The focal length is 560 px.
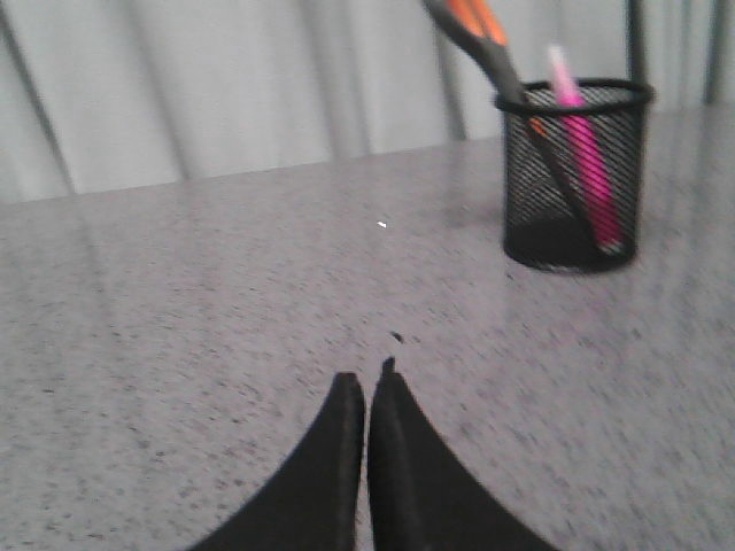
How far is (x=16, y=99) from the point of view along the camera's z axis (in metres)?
0.518

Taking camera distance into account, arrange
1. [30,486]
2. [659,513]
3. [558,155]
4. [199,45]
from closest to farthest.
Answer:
[659,513] → [30,486] → [558,155] → [199,45]

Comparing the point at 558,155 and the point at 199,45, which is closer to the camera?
the point at 558,155

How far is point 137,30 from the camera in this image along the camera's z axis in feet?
1.705

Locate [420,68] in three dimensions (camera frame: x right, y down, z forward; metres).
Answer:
(0.055, -0.192, 0.590)

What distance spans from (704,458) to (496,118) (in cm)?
48.1

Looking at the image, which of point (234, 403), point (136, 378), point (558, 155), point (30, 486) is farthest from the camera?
point (558, 155)

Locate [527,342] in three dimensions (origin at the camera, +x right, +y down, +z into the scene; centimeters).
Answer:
(7.9, 4.5, 28.1)

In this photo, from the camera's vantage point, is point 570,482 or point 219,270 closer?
point 570,482

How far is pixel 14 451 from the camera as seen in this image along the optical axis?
237 mm

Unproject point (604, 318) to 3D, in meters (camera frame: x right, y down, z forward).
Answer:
(0.123, 0.034, 0.295)

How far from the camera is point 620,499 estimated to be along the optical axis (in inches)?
7.61

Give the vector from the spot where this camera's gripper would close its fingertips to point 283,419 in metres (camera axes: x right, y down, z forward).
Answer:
(-0.036, 0.038, 0.127)

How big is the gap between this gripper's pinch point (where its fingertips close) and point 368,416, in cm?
2.2

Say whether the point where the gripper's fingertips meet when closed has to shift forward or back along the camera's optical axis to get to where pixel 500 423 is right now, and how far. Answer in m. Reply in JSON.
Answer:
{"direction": "forward", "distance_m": 0.115}

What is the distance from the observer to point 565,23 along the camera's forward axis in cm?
64.3

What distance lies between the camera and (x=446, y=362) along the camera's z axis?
10.66 inches

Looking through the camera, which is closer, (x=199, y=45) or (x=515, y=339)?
(x=515, y=339)

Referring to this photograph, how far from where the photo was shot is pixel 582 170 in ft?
1.016

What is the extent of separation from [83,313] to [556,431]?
10.87 inches

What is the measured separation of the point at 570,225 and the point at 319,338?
0.156m

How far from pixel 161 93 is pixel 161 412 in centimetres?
38.5

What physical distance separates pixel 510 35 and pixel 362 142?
7.42 inches

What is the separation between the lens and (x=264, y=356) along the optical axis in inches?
11.33

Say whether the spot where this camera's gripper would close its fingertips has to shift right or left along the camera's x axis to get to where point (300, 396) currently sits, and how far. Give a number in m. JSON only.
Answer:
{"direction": "left", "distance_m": 0.030}

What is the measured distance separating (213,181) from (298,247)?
21.1 centimetres

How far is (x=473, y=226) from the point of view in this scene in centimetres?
42.6
